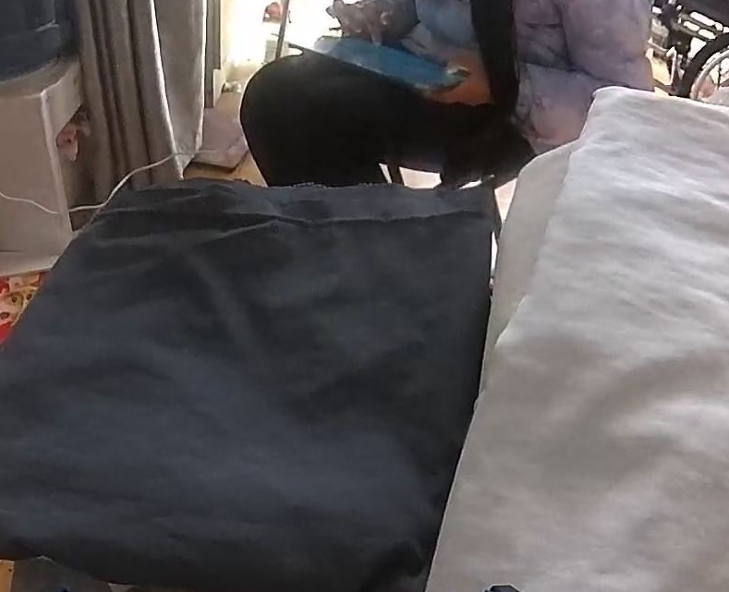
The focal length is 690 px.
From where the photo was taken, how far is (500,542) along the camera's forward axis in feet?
0.722

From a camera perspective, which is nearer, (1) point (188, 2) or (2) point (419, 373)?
(2) point (419, 373)

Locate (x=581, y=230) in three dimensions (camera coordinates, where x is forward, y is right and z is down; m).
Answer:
(0.287, 0.093, -0.031)

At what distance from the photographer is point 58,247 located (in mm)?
1233

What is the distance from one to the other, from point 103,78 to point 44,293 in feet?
3.161

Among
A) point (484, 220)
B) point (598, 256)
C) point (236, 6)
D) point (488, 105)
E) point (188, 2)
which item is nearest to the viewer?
point (598, 256)

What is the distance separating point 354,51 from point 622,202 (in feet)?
2.200

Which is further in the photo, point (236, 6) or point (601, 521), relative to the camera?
point (236, 6)

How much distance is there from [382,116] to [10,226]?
0.777 m

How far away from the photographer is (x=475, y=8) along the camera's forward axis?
848 mm

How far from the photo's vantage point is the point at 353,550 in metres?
0.250

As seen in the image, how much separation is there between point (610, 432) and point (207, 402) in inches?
7.03

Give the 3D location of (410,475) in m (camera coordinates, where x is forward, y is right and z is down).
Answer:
(0.274, 0.019, 0.072)

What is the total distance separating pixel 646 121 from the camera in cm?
33.8

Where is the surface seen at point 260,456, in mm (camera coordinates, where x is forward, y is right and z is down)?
(286, -44, 68)

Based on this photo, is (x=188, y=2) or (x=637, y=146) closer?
(x=637, y=146)

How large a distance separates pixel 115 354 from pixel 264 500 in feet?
0.382

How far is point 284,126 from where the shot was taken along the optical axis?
0.907 meters

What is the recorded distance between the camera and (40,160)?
44.33 inches

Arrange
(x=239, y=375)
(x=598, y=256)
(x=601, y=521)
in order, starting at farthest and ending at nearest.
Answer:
(x=239, y=375)
(x=598, y=256)
(x=601, y=521)

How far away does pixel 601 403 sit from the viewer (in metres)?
0.231

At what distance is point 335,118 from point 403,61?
0.386 feet

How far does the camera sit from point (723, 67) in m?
1.545
